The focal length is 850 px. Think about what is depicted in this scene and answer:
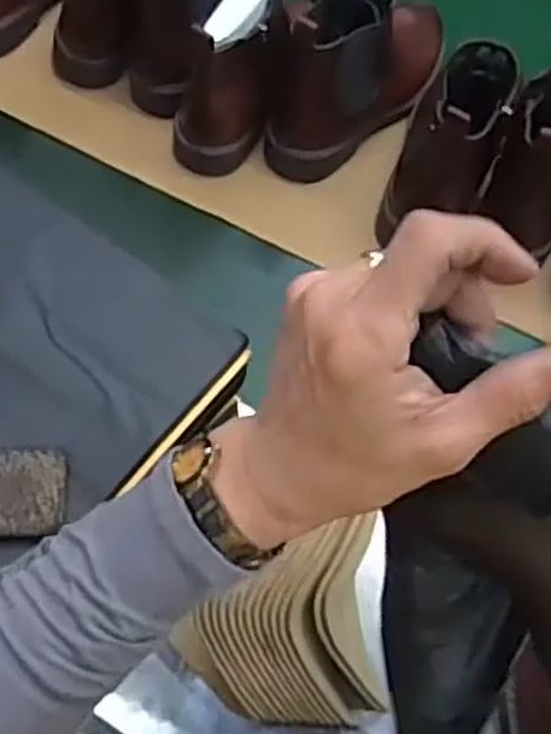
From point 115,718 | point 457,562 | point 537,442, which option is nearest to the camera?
point 537,442

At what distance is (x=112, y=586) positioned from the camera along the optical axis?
0.989 feet

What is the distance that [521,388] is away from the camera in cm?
25.9

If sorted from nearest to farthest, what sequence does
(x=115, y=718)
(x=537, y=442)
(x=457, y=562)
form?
(x=537, y=442), (x=457, y=562), (x=115, y=718)

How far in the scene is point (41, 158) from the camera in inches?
33.18

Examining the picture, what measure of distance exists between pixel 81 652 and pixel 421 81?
649mm

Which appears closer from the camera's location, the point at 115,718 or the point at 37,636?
the point at 37,636

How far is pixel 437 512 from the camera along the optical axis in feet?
1.049

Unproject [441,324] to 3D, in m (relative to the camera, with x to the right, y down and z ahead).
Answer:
(0.054, -0.014, 0.278)

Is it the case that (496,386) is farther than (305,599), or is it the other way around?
(305,599)

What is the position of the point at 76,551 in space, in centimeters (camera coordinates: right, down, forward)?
(-7.3, 6.7, 31.4)

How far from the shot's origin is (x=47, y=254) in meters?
0.542

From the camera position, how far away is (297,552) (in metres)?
0.500

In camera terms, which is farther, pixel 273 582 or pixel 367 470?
pixel 273 582

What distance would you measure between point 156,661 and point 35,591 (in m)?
0.271

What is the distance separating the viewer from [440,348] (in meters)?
0.278

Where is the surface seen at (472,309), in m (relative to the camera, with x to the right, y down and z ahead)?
(0.064, -0.019, 0.279)

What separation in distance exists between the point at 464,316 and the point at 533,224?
0.433 meters

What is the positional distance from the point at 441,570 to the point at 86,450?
0.238m

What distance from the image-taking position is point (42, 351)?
50.8cm

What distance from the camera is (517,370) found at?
260 mm

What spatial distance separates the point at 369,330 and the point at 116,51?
59.6 cm

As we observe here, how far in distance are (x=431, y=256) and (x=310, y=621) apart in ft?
1.051
